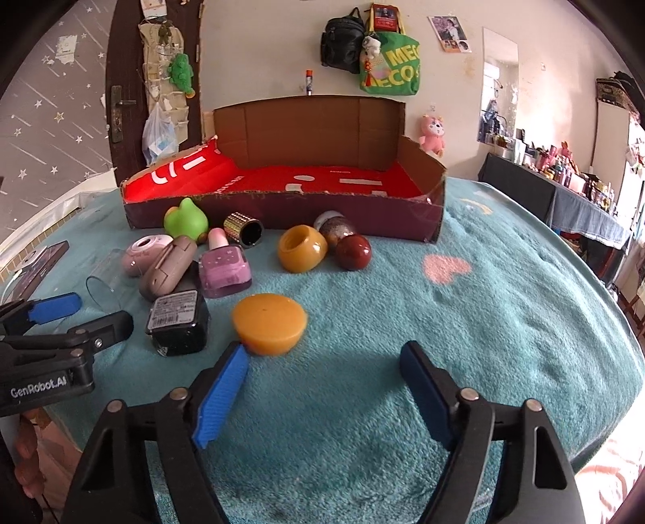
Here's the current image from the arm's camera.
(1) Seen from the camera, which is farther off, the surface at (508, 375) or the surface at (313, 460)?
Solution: surface at (508, 375)
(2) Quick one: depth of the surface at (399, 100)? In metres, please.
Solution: 1.09
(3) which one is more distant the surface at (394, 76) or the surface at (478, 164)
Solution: surface at (478, 164)
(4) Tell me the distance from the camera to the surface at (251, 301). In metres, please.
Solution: 0.13
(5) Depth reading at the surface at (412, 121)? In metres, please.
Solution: 1.16
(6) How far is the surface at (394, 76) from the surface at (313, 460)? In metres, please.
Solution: 1.42
